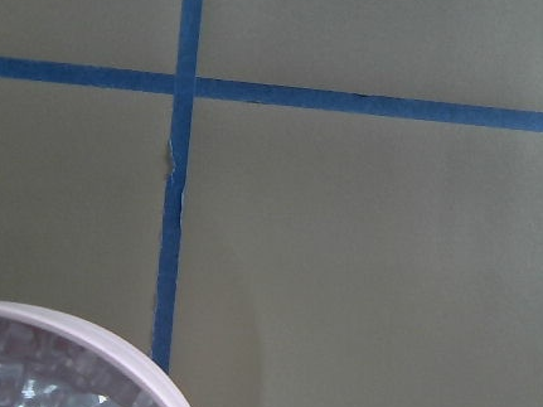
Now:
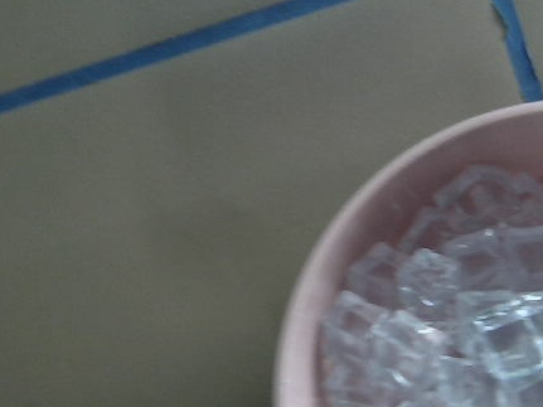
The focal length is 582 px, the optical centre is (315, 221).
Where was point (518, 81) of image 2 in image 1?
[162, 221]
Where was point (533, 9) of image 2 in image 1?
[204, 162]
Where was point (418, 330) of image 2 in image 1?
out of view
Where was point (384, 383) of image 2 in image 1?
out of view
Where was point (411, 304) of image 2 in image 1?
out of view
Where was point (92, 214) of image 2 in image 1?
out of view
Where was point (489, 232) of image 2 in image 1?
[18, 369]
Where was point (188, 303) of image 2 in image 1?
out of view
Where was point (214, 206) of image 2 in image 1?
out of view
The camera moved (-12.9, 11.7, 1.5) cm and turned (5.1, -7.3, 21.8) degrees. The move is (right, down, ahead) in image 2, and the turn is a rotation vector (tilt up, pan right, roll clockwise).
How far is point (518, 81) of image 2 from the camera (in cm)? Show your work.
Match in image 1: (162, 221)
Lens distortion: small
Corrected for the turn = (162, 221) rotated by (-5.1, 7.3, -21.8) degrees = (257, 313)
Shift in x = 257 - 518 = -261 px
Pixels from centre = 257 - 315 = -58 px
Depth = (focal length * move right - pixels from centre * move ahead) / shift = (582 * (-12.9) - (-58) * 1.5) / (-261) = (-7507.8 - (-87)) / (-261) = -7420.8 / (-261) = 28.4 cm
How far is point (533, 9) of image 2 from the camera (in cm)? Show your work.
Match in image 1: (204, 162)
Lens distortion: small
Corrected for the turn = (204, 162) rotated by (-5.1, 7.3, -21.8) degrees = (274, 244)
Shift in x = 274 - 533 = -259 px
Pixels from centre = 274 - 315 = -41 px
Depth = (focal length * move right - pixels from centre * move ahead) / shift = (582 * (-12.9) - (-41) * 1.5) / (-259) = (-7507.8 - (-61.5)) / (-259) = -7446.3 / (-259) = 28.8 cm
